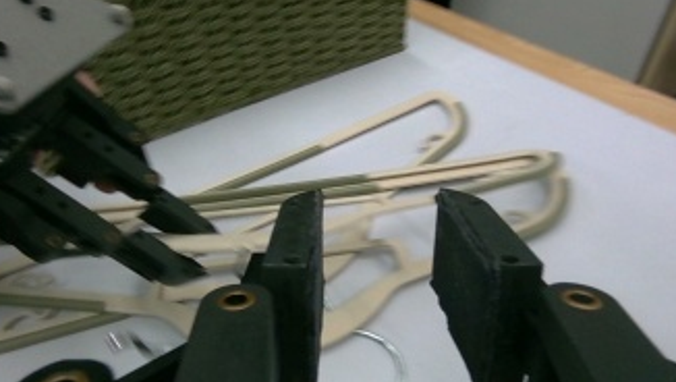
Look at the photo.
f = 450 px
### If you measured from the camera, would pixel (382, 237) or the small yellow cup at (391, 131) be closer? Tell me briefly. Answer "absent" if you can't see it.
absent

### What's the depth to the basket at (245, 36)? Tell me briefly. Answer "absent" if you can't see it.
I'd say 39 centimeters.

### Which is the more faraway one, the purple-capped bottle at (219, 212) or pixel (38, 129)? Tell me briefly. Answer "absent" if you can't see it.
absent

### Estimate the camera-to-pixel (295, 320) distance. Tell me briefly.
Somewhere near 8 centimeters.

